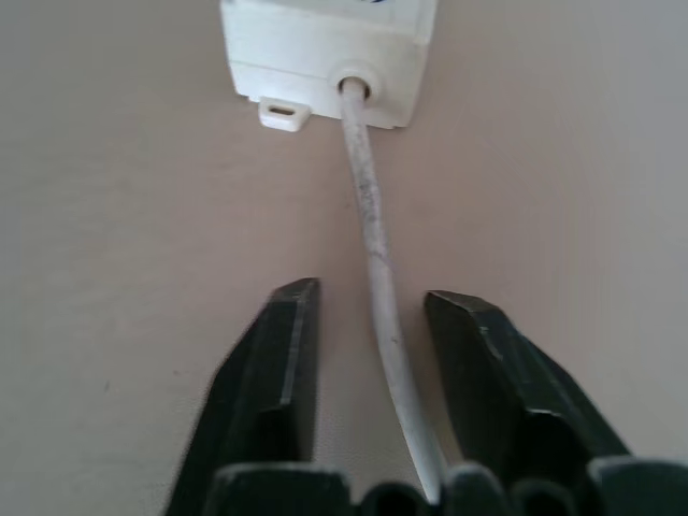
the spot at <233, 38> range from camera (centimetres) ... 11.0
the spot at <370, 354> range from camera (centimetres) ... 9.9
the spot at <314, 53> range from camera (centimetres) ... 10.8
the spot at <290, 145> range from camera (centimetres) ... 13.4
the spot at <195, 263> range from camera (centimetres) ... 11.7
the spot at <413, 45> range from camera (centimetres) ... 10.5
